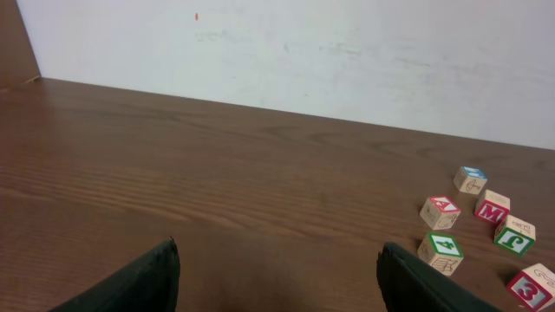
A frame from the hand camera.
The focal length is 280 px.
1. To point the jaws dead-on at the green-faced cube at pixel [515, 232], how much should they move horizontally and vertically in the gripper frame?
Move 0.279 m to the right and 0.153 m down.
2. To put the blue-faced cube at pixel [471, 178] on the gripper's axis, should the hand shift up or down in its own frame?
In the tool frame, pointing straight at the blue-faced cube at pixel [471, 178] requires the gripper to move down.
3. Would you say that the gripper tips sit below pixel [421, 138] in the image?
Yes.
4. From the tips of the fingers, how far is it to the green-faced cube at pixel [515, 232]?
0.369 m from the fingertips.
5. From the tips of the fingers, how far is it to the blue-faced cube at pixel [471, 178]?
0.434 m from the fingertips.
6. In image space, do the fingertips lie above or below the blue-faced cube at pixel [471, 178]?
The fingertips appear below the blue-faced cube at pixel [471, 178] in the picture.
